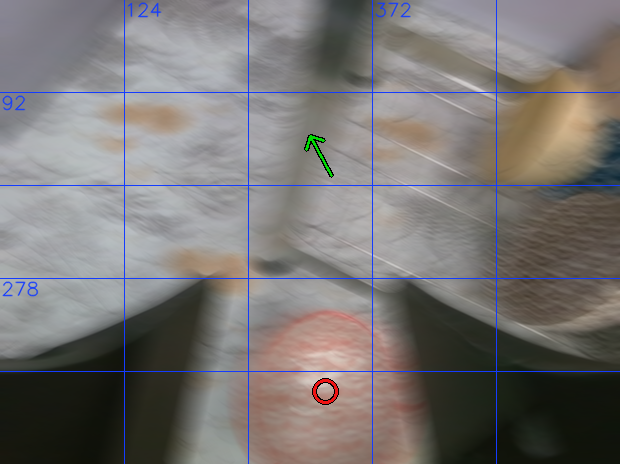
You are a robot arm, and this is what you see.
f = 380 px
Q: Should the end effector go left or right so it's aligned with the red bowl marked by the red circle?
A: Right.
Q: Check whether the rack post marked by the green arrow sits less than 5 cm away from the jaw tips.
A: No.
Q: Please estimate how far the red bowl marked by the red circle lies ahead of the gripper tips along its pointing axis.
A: 1.5 cm.
